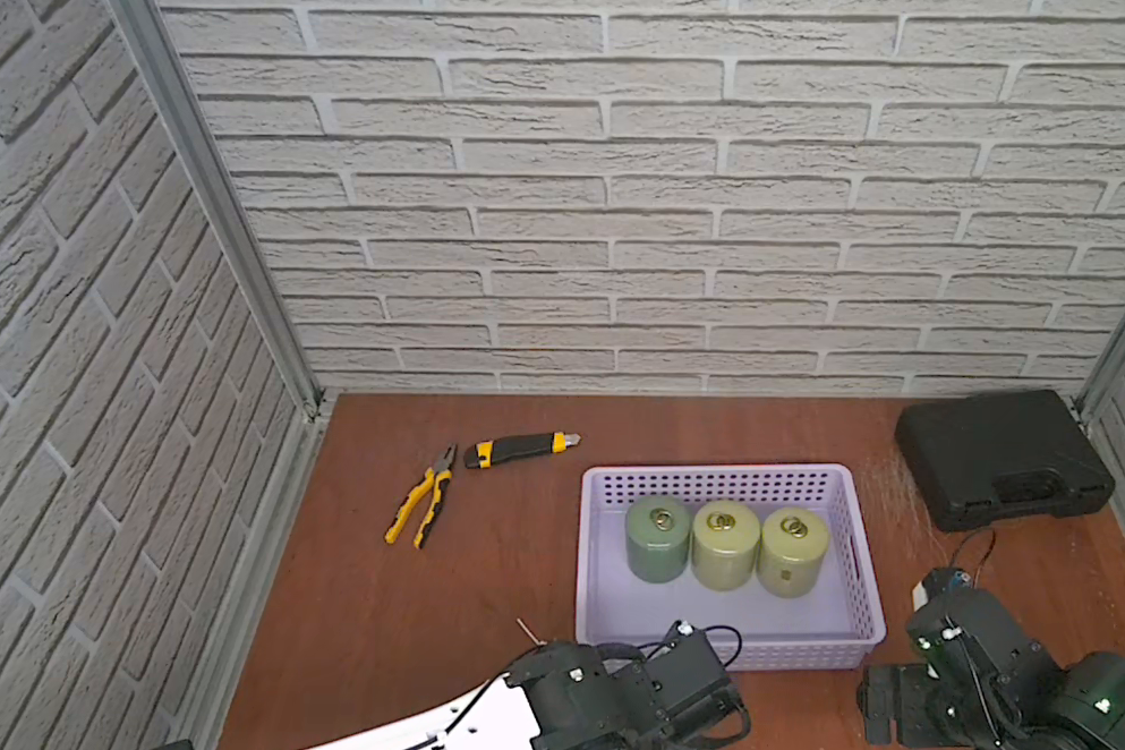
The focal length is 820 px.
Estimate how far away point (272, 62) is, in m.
0.888
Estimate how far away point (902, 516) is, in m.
1.104
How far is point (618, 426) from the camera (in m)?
1.210
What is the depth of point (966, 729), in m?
0.615
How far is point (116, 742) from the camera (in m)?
0.842
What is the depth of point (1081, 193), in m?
1.007
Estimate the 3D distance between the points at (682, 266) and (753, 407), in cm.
24.5
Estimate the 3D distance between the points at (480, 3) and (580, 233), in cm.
28.8
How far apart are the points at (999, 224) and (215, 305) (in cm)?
99.1
